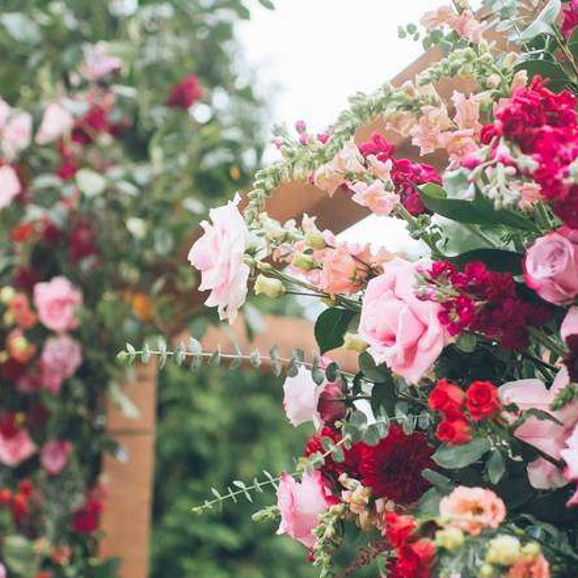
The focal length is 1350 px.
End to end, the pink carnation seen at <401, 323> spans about 8 centimetres.
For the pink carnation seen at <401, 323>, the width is 6 centimetres.
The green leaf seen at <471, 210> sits 90 centimetres from the camera.
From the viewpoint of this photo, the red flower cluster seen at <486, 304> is 92 centimetres away.
